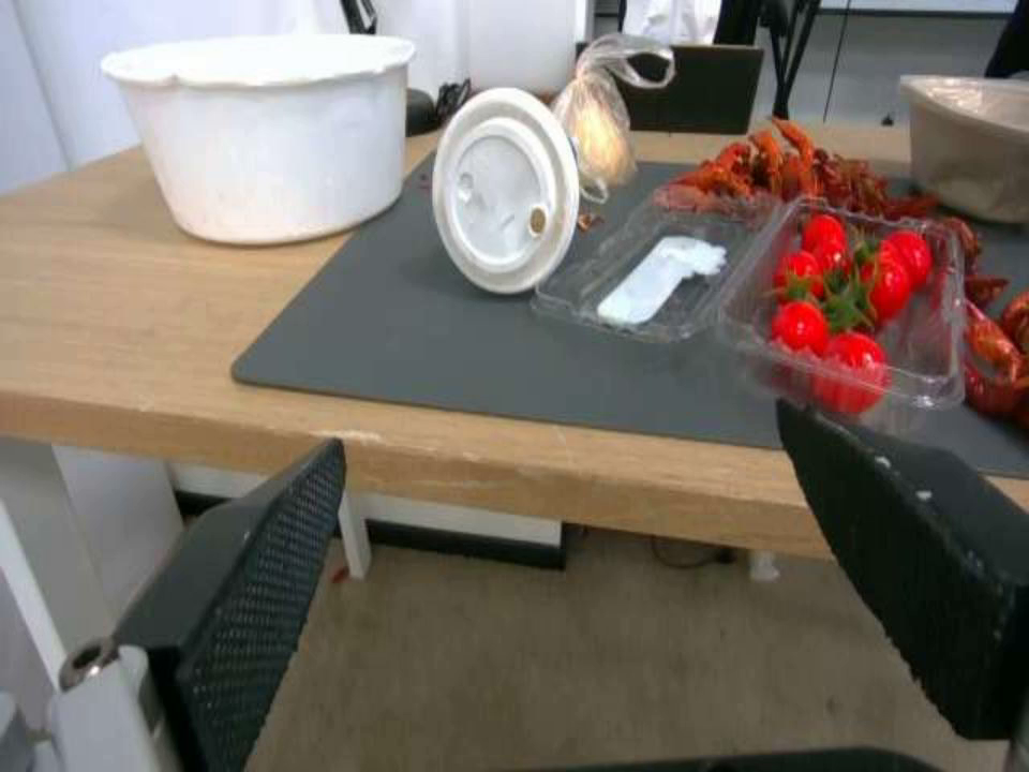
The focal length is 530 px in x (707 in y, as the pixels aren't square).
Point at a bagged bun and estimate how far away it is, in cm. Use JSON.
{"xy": [594, 119], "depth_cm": 47.8}
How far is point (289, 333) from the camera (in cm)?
30.2
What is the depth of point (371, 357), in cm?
28.3
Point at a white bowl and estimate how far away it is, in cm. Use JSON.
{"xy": [269, 128], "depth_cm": 34.7}
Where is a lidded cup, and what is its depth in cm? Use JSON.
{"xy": [504, 193], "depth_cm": 30.3}
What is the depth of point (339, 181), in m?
0.391
